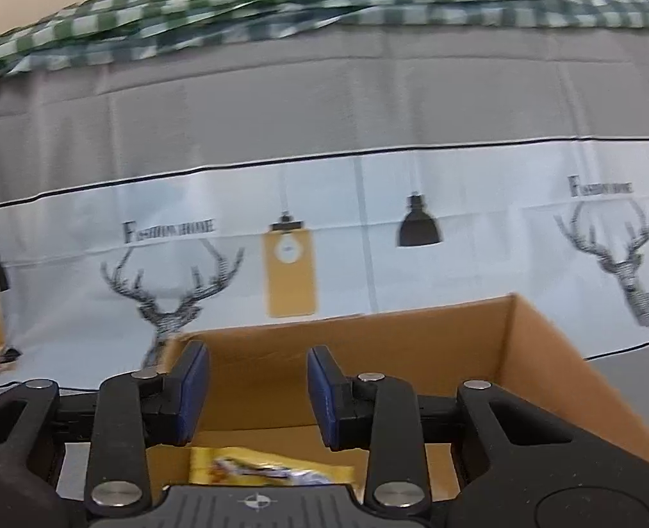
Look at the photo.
distance from the surface at <52, 92> to the surface at <291, 218> is roughly 380 millimeters
From the lens, the surface at <202, 159> is about 598 millimeters away.
Measured from the camera, the surface at <52, 92> is 559 millimeters away.
The range from the camera to the surface at <638, 322> is 528 millimeters.
